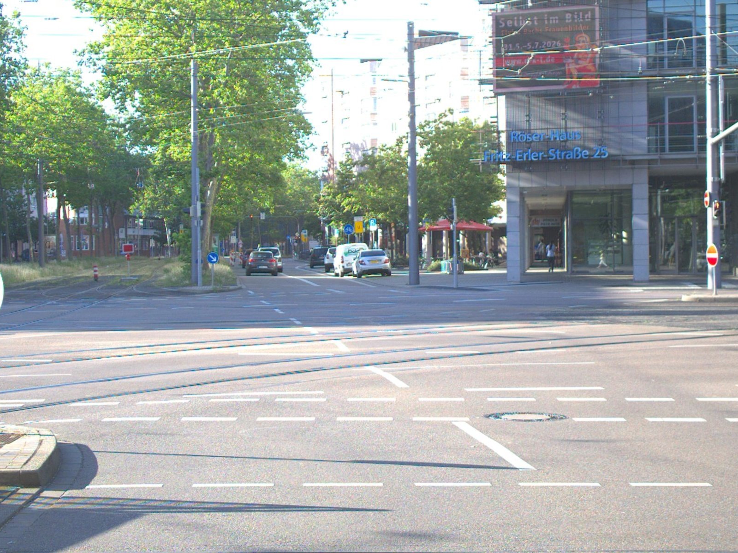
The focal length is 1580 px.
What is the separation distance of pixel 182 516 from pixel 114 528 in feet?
1.85

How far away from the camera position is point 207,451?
12.0 m

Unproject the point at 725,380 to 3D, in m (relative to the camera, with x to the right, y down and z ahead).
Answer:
(4.09, 1.19, 18.25)

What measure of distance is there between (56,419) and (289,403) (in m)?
2.45

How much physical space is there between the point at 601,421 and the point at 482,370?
17.8ft

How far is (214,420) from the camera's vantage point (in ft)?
46.5

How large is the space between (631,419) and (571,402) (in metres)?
1.44

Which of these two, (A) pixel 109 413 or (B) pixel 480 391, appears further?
(B) pixel 480 391

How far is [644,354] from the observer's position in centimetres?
2229

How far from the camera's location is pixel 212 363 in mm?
21495

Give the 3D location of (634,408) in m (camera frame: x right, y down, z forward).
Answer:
(2.56, 1.27, 15.27)

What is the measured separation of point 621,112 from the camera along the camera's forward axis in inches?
2487

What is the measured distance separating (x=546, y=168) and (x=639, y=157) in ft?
13.1

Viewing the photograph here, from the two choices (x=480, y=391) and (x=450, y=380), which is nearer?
(x=480, y=391)

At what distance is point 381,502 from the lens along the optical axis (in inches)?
374

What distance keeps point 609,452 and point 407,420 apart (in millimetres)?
2666

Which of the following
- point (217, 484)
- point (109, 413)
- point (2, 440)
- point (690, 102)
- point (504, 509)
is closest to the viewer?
point (504, 509)

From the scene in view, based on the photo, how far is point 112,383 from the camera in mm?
18790

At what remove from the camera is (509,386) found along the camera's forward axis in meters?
17.5

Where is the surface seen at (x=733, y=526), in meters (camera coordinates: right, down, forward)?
(2.05, 1.39, 8.92)

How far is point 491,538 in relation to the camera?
8372 millimetres

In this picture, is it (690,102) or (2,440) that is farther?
(690,102)

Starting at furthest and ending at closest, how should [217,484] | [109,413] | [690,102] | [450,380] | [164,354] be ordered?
1. [690,102]
2. [164,354]
3. [450,380]
4. [109,413]
5. [217,484]
